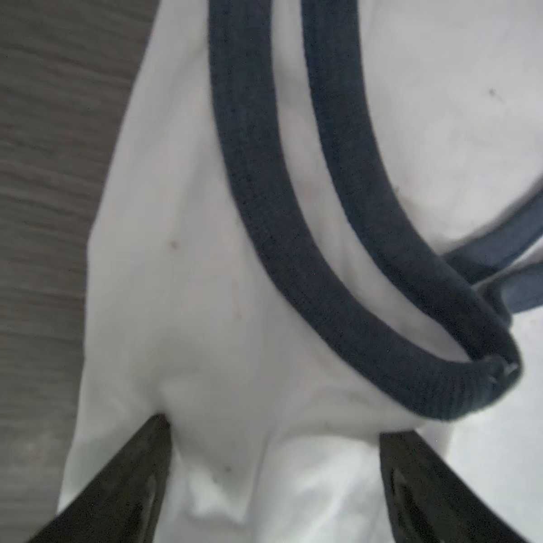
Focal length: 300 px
[INFO] tool tip to the navy-trimmed strap @ (244, 102) (metres): 0.092
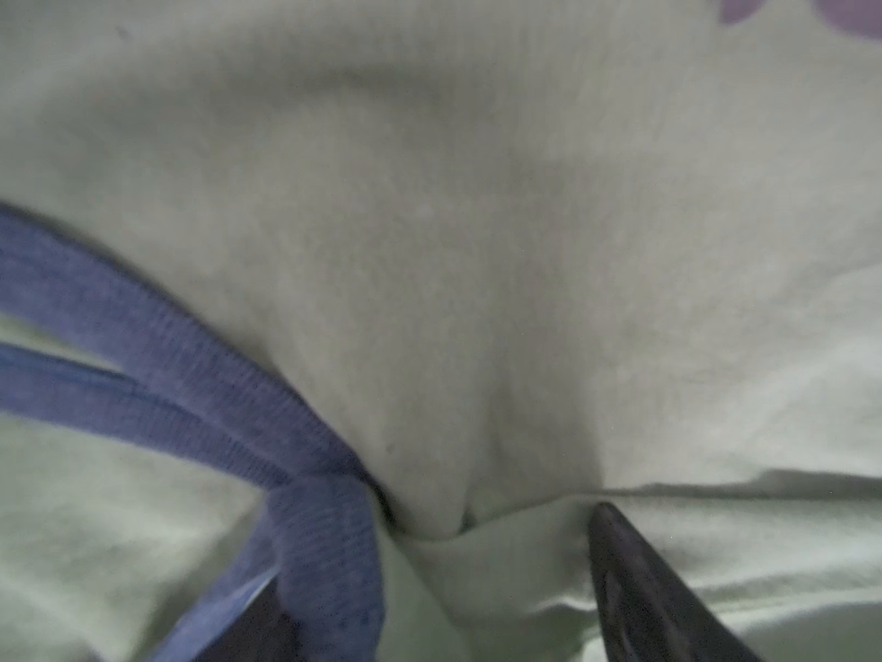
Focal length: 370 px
[INFO] tool tip to the cloth @ (591, 244) (metres): 0.074
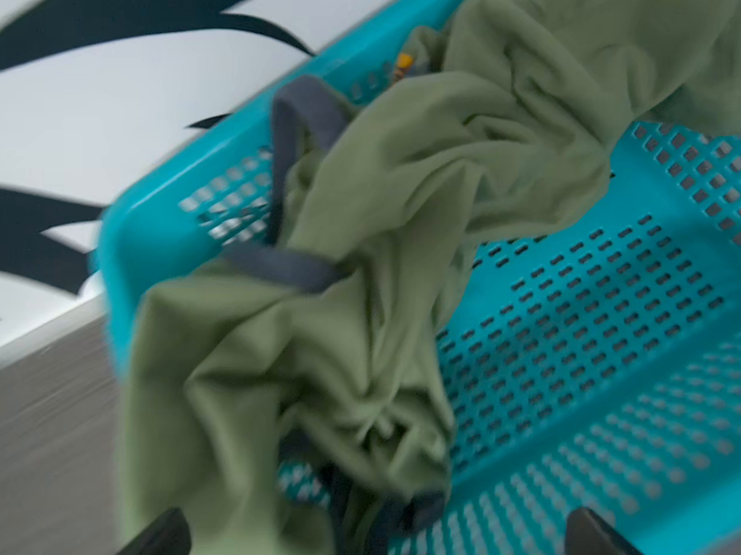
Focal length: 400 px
[INFO] tool tip to the cloth @ (596, 35) (metres): 0.230
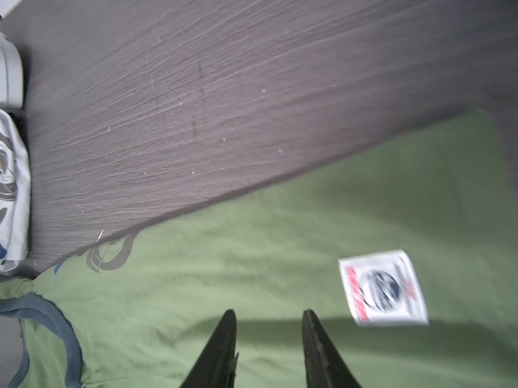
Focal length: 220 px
[INFO] tool tip to the small white label @ (380, 282) (metres): 0.086
